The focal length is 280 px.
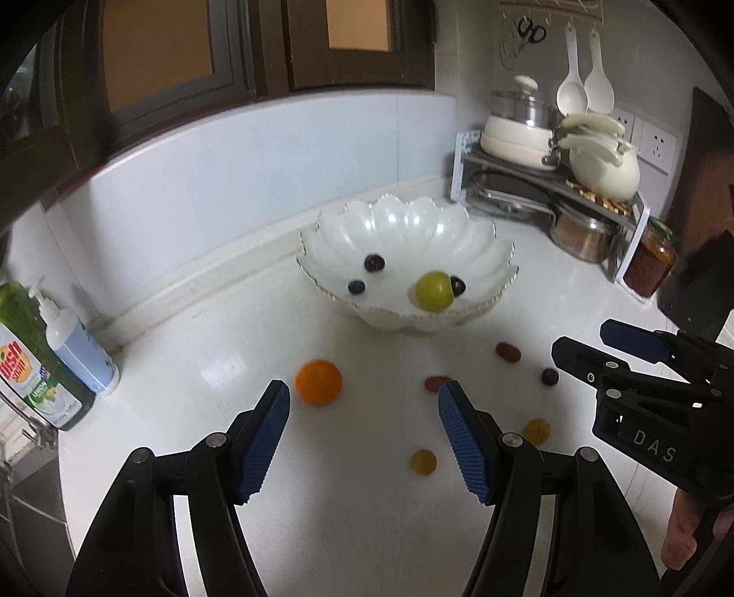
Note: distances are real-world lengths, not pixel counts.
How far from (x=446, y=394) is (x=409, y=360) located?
195 mm

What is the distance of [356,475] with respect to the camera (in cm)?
21.7

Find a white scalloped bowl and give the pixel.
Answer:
[486, 248]

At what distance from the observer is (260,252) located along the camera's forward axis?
41.7 cm

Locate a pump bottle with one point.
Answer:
[77, 345]

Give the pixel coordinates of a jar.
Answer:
[651, 266]

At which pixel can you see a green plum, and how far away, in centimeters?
(434, 291), 31.4 centimeters

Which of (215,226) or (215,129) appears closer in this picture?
(215,129)

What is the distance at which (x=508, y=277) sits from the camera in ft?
0.984

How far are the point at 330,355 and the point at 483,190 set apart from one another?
42.0cm

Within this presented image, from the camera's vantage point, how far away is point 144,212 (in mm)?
274

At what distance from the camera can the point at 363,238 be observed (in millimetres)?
436

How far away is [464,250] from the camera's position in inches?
16.02

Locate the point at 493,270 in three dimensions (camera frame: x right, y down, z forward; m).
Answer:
(0.175, -0.056, 0.349)

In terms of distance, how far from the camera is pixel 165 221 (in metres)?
0.302

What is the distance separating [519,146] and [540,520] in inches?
21.91

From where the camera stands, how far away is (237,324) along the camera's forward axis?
35.2 cm

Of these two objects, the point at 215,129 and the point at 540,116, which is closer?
the point at 215,129

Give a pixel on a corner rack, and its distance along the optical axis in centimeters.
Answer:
(550, 183), 38.6 centimeters

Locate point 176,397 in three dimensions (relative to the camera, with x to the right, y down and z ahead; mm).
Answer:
(-223, 102, 271)

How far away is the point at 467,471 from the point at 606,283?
1.748 ft

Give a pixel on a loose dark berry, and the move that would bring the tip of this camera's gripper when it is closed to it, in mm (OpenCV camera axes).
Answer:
[549, 376], offset (204, 36, 127)

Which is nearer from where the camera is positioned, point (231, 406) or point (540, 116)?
point (231, 406)
